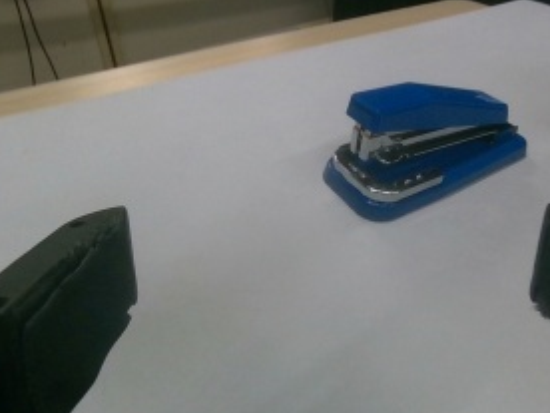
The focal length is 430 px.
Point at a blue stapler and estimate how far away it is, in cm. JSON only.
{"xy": [433, 138], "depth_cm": 25.2}
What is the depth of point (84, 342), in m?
0.073
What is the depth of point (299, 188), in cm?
25.7
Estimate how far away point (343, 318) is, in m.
0.188
